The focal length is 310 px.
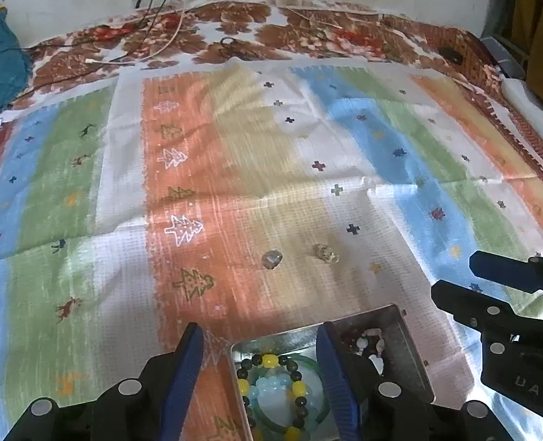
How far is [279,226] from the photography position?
34.9 cm

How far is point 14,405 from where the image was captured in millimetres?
175

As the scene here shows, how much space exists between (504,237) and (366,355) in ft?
1.080

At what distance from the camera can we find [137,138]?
1.389 ft

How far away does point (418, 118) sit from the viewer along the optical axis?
55.9cm

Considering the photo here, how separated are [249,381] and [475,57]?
1212mm

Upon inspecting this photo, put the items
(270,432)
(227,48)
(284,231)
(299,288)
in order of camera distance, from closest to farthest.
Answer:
(270,432), (299,288), (284,231), (227,48)

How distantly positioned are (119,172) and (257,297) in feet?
0.833

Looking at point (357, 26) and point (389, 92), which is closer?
point (389, 92)

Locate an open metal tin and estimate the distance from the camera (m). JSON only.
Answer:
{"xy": [406, 355], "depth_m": 0.215}

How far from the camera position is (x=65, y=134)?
42.8 centimetres

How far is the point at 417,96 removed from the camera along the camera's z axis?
631mm

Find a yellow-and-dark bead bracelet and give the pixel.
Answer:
[267,362]

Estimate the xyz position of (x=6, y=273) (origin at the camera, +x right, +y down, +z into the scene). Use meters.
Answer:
(-0.316, 0.052, 0.262)

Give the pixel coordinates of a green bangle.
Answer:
[307, 362]

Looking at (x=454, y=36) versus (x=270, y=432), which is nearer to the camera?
(x=270, y=432)

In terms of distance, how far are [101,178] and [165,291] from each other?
0.199 m

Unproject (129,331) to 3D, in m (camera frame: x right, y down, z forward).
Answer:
(-0.130, 0.100, 0.247)

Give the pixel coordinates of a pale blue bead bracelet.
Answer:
(271, 393)

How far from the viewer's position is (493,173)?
0.487m

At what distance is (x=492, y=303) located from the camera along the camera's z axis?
0.121 metres

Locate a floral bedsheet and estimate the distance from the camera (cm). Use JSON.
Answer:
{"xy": [304, 25], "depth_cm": 75.6}
